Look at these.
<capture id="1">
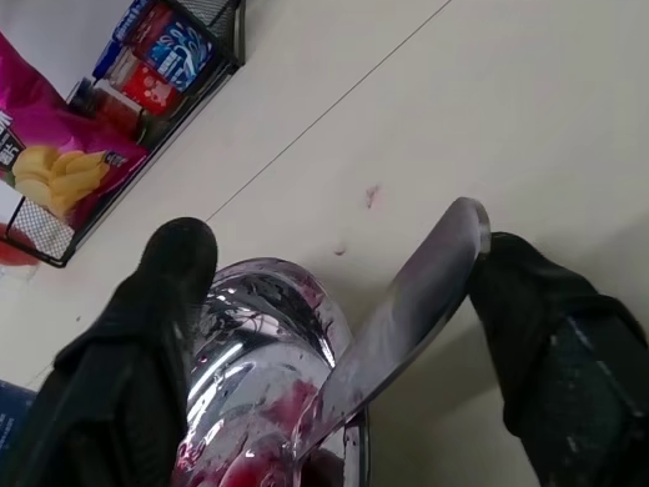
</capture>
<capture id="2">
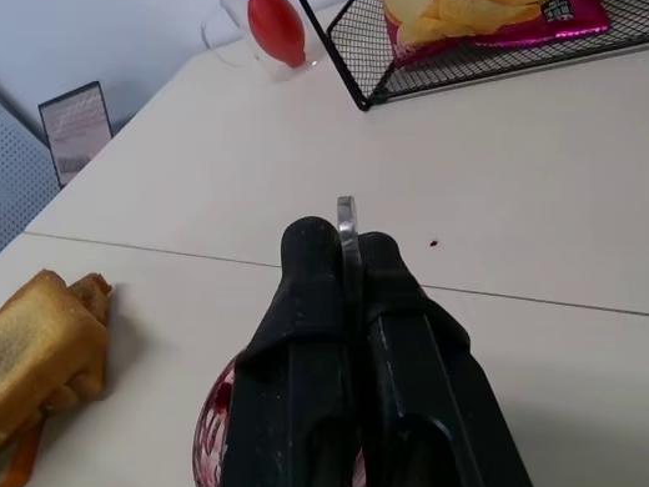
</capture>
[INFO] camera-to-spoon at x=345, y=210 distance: 0.098 metres
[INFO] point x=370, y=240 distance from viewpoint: 0.095 metres
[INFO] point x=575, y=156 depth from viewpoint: 0.240 metres
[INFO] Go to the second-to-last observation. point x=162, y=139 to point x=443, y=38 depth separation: 0.240 metres
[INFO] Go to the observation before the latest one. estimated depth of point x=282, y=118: 0.275 metres
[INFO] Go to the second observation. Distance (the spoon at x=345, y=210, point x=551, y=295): 0.132 metres
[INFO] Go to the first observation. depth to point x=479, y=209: 0.097 metres
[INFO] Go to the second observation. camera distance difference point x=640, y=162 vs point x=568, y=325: 0.034 metres
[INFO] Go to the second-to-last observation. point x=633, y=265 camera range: 0.101 metres
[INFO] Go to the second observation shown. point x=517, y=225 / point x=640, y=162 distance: 0.057 metres
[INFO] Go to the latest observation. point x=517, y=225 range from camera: 0.229 metres
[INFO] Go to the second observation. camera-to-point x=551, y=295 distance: 0.196 metres
